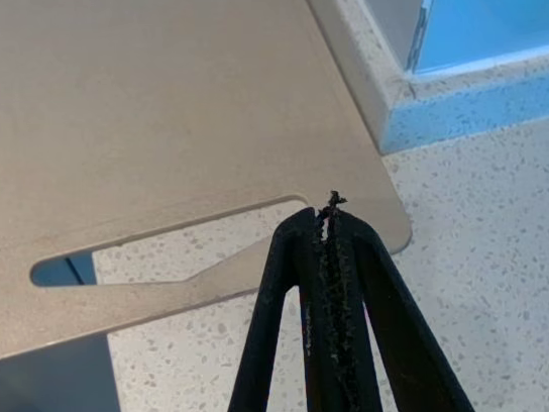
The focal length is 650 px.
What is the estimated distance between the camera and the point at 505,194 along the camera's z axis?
13.95 inches

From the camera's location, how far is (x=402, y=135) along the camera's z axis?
36.0cm

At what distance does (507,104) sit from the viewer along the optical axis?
1.194ft

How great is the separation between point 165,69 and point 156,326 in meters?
0.167

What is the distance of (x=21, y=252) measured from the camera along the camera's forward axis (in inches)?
13.30

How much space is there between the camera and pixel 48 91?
397mm

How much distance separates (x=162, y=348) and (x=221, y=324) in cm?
3.1

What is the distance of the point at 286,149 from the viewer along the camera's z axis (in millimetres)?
370

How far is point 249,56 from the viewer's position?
0.408 meters

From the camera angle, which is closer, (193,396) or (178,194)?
(193,396)

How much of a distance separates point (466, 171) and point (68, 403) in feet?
1.608

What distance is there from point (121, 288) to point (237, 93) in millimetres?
138

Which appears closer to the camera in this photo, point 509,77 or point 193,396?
point 193,396

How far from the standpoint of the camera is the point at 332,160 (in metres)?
0.365

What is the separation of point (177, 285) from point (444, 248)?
13.8 centimetres

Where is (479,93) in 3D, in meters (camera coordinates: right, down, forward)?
(0.107, -0.058, 0.349)

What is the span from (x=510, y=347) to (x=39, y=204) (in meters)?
0.253

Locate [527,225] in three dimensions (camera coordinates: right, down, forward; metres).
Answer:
(0.131, 0.011, 0.343)

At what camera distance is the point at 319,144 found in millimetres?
371

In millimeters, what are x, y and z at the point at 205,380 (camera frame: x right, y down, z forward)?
(-34, 83, 303)

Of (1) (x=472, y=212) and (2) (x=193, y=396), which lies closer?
(2) (x=193, y=396)
